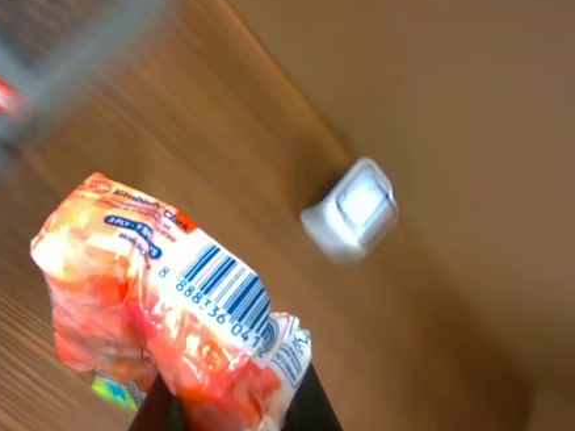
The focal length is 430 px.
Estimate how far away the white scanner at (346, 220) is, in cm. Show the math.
Real size ≈ 14.9 cm
Endpoints: (320, 246), (389, 181)
Apparent size = √((389 - 320)² + (246 - 181)²) = 95 px
Depth = focal length × real size / apparent size = 430 × 14.9 / 95 = 67.4 cm
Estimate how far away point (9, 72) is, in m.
0.474
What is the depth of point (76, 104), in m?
0.512
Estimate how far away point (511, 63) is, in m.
0.469
